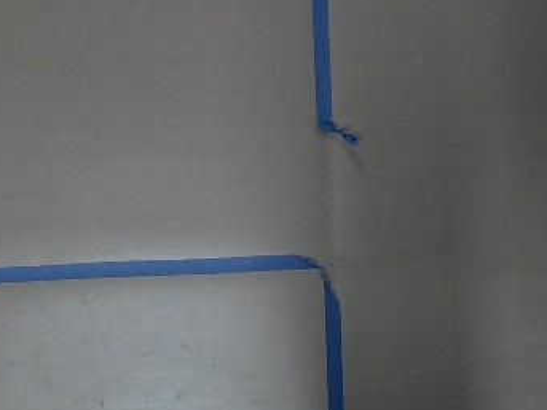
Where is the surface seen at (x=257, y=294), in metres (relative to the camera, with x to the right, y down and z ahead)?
(-0.010, 0.057, 0.473)

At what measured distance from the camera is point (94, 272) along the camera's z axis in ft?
1.562

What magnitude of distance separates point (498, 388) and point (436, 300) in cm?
6.9

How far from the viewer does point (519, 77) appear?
47.0 centimetres

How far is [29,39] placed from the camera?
47.8 centimetres

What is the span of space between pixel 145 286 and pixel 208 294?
0.132 ft

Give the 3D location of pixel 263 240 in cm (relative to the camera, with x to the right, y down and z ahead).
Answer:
(-0.6, 2.3, 47.3)

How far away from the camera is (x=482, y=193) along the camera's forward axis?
470mm

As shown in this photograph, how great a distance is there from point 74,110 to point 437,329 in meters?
0.271

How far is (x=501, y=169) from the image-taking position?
0.470m

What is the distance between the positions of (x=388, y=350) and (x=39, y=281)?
9.01 inches

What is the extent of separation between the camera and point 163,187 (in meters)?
0.475

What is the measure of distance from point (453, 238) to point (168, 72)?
0.210 meters

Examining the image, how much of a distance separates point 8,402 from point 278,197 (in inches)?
8.63

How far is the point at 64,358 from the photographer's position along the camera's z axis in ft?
1.562

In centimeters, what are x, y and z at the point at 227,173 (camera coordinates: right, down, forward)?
(-3.0, -2.0, 47.4)

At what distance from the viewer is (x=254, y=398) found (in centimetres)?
47.3

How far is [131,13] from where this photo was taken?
47.6cm
